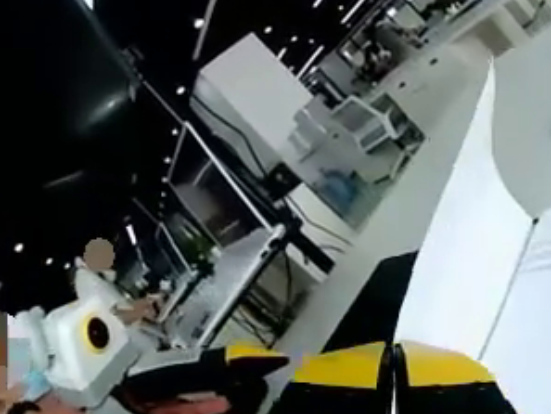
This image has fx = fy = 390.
Going by depth from the camera, is the surface at (357, 52) the nearer one relative to the surface at (353, 201)?
A: Yes B: No
Answer:
B
What's the z-distance of the surface at (305, 351) from the camera?
A: 0.3 meters B: 1.0 meters C: 0.2 meters D: 0.6 meters
Answer:
D
Estimate the camera's range to the surface at (486, 60).
A: 3.9 meters B: 2.4 meters
Answer:
B
How far from the surface at (355, 15) is the surface at (423, 62)?
A: 5.5 meters B: 3.2 meters
Answer:
B
From where the camera is, is the surface at (423, 62) the more distant one compared to the surface at (461, 112)?
A: Yes B: No
Answer:
A
Give me the range from the camera to the surface at (355, 15).
A: 1.5 meters B: 2.8 meters C: 5.2 meters
Answer:
C
What is the true 3D distance from the surface at (486, 60) to the surface at (305, 351)?
A: 2.7 meters B: 4.7 meters
Answer:
A
Checking: how far is the surface at (461, 112) from the surface at (353, 201)?
A: 1.7 meters B: 3.2 meters
Answer:
B
